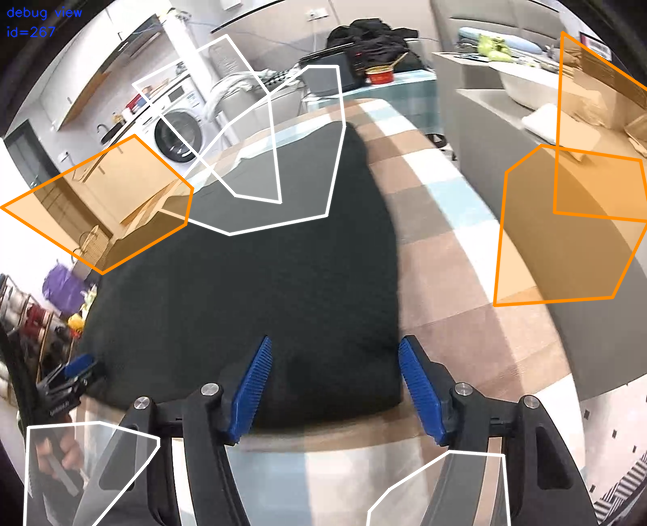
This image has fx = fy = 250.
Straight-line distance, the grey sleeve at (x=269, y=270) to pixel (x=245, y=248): 5.1 cm.
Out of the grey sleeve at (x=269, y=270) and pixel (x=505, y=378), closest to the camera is pixel (x=505, y=378).
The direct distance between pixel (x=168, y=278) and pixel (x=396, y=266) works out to 26.8 cm.
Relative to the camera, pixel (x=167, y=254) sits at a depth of 29.7 cm.
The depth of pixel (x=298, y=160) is 31.7 cm.
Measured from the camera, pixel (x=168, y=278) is 26.3 cm away.
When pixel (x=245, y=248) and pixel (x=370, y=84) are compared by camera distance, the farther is pixel (x=370, y=84).
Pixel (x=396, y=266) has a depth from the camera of 18.6 cm.
